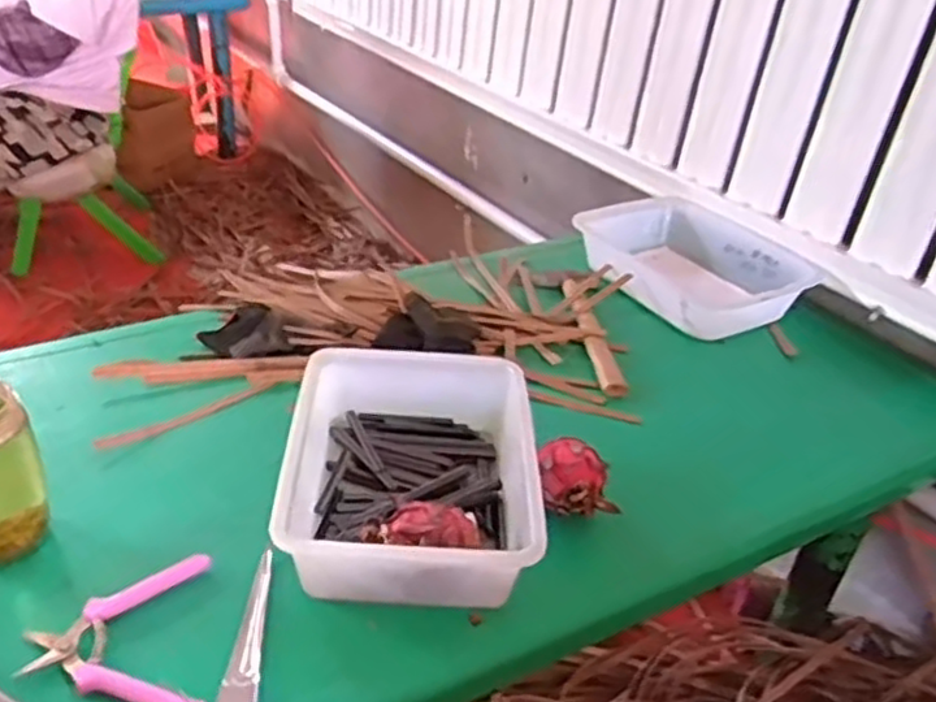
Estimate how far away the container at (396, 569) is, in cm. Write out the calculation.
Edges: (269, 517), (547, 519)
Actual size ≈ 25.0 cm
Apparent size = √((547 − 269)² + (519 − 517)²) = 278 px
Focal length ≈ 840 px
Depth = focal length × actual size ÷ apparent size = 840 × 25.0 ÷ 278 = 75.5 cm
